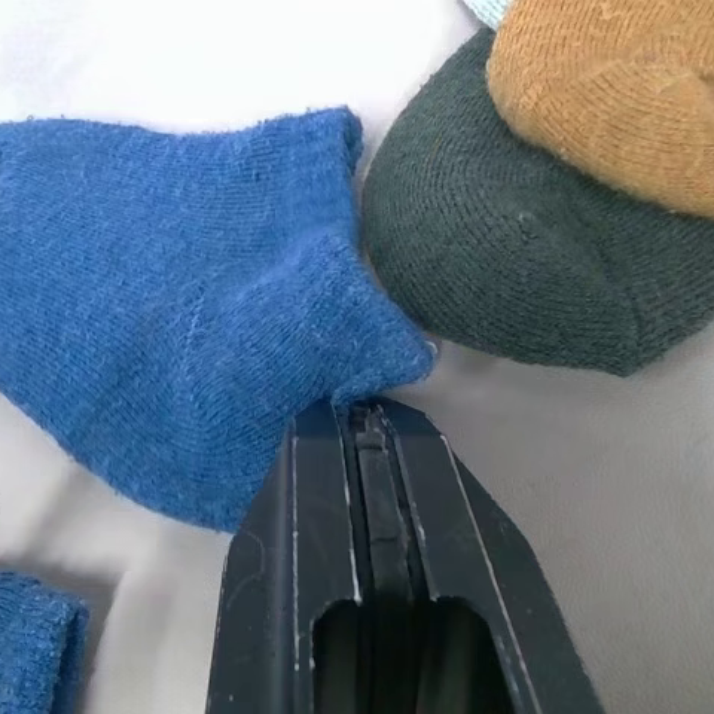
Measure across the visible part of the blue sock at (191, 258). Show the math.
Actual size ≈ 8.0 cm
Edges: (54, 436), (301, 116)
Size in the image = √((301 − 54)² + (436 − 116)²) = 404 px
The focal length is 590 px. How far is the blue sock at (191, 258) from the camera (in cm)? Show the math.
Distance = focal length × actual size / size in the image = 590 × 8.0 / 404 = 11.7 cm
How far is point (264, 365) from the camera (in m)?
0.094
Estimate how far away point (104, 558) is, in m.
0.109
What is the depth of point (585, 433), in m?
0.090
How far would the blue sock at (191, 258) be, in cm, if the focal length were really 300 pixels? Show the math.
Distance = focal length × actual size / size in the image = 300 × 8.0 / 404 = 5.9 cm
